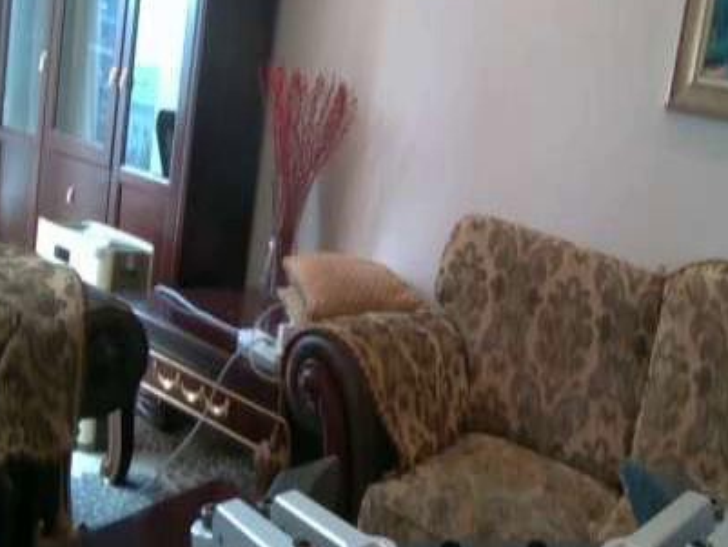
Q1. I want the depth gap: how far behind point (632, 315) is point (267, 159)? I need it in metres. Reply in plain English.
A1. The gap is 1.13 m.

Q2. Is the camera more than 1 m away from point (652, 115)? Return a boolean.
A2. true

Q3. Can you tell me whether point (91, 444) or point (322, 213) is closer to the camera? Reply in plain English.
A3. The closer one is point (91, 444).

